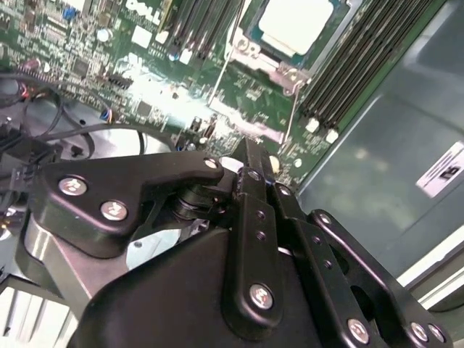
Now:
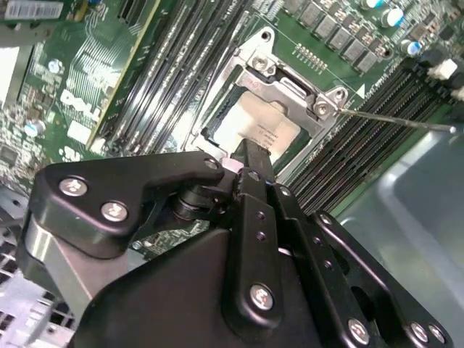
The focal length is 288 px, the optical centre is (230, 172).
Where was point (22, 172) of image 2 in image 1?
[92, 83]
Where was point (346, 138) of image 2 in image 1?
[372, 14]
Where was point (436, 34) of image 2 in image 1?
out of view
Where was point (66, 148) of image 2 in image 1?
[130, 54]
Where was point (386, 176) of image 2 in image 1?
[409, 52]
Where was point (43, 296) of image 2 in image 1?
hidden
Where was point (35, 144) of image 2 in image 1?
[103, 53]
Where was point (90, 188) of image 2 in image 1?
on the gripper
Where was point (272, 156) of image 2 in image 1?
[309, 38]
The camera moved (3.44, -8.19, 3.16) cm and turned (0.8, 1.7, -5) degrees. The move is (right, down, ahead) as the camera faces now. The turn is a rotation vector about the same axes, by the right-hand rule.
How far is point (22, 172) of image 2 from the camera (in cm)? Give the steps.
Same point in image 1: (92, 83)
Lens distortion: small
Without the rotation = (92, 83) rotated by (-0.8, -1.7, 5) degrees = (90, 74)
Disparity in y = 74 - 172 = -98 px
Pixels from centre = 74 - 172 = -98 px
Depth = (focal length * move down - pixels from centre * move ahead) / disparity = (288 * (-8.19) - (-98) * 3.16) / (-98) = (-2358.72 - (-309.68)) / (-98) = -2049.04 / (-98) = 20.9 cm
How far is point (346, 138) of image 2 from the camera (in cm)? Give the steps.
Same point in image 1: (372, 14)
Lens distortion: small
Without the rotation = (372, 14) rotated by (-0.8, -1.7, 5) degrees = (373, 34)
Disparity in y = 34 - 138 = -104 px
Pixels from centre = 34 - 172 = -138 px
Depth = (focal length * move down - pixels from centre * move ahead) / disparity = (288 * (-8.19) - (-138) * 3.16) / (-104) = (-2358.72 - (-436.08)) / (-104) = -1922.64 / (-104) = 18.5 cm
